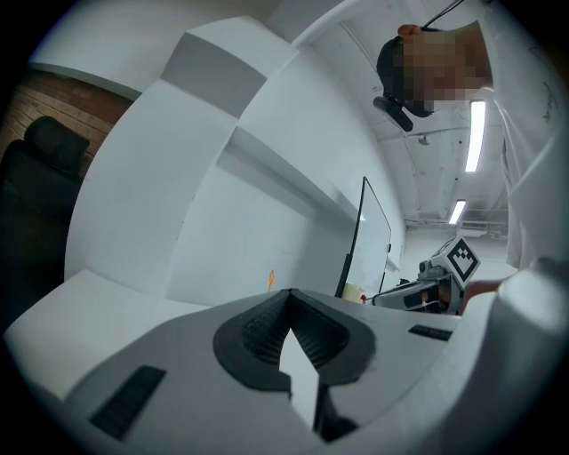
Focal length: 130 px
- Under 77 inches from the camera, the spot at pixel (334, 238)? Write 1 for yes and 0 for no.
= 1
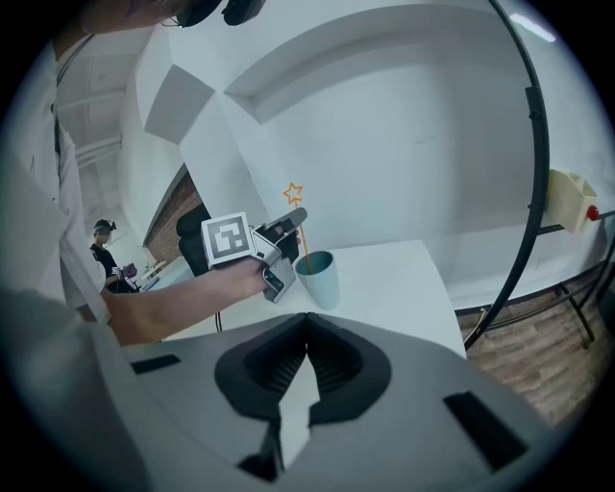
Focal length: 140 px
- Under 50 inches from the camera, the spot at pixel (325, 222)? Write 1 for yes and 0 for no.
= 1
